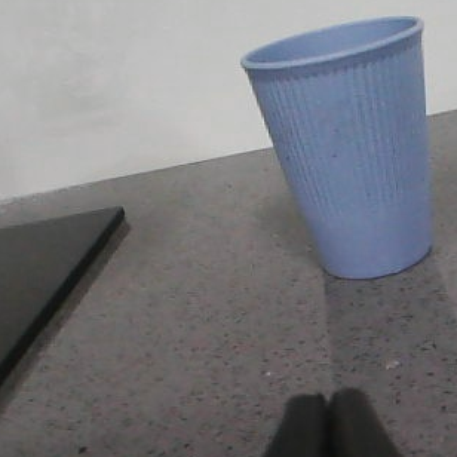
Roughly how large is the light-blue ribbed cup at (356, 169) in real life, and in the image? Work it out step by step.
Actual size ~ 12.2 cm
Opposite edges: (328, 26), (378, 277)
Size in the image = sqrt((378 - 328)**2 + (277 - 26)**2) = 256 px
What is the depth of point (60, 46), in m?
0.563
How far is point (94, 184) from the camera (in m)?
0.588
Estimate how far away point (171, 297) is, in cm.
37.0
